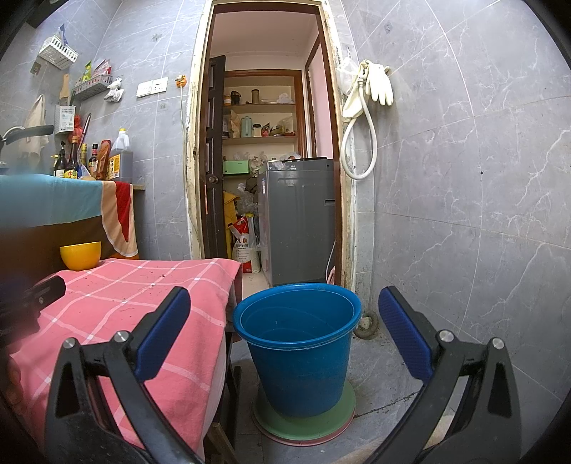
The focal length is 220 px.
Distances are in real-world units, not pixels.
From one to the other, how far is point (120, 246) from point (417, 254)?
1.07 m

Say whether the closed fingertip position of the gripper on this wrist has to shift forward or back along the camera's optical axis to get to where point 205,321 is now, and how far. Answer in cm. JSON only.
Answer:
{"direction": "forward", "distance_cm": 13.9}

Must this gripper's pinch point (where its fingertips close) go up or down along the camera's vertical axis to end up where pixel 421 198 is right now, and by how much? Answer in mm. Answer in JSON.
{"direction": "up", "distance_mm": 134}

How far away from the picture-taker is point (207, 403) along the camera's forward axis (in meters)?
0.17

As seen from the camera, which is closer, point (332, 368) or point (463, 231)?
point (332, 368)

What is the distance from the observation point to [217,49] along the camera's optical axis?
1720 mm

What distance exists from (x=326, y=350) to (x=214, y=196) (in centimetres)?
154.0

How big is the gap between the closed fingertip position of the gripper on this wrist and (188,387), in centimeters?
16.9

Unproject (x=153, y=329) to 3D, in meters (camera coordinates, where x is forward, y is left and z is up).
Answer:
(0.073, 0.053, -0.043)

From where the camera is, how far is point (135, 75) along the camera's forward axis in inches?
29.09

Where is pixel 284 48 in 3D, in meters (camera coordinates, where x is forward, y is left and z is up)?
(1.823, -0.031, 1.960)

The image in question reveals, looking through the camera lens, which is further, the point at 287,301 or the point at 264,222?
the point at 264,222

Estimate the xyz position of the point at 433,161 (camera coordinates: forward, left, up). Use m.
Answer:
(0.550, -0.478, 0.206)

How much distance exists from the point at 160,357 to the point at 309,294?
50.0 centimetres

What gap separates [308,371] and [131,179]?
0.88m

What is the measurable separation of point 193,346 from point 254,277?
1558 millimetres

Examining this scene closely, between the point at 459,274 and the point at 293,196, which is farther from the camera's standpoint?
the point at 293,196

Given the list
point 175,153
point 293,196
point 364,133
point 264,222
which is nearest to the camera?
point 175,153

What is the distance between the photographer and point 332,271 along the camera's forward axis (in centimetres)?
134.9

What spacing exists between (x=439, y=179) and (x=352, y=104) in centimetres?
48.3

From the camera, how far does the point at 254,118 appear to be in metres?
2.13

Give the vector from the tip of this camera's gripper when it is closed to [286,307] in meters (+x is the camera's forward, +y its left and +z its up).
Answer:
(0.421, -0.011, -0.174)

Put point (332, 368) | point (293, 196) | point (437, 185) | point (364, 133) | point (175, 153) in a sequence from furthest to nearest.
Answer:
point (293, 196)
point (364, 133)
point (175, 153)
point (437, 185)
point (332, 368)

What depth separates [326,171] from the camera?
1.33m

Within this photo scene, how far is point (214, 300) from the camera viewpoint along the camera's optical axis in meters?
0.32

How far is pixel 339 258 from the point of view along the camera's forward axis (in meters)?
1.08

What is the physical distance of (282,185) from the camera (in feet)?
4.22
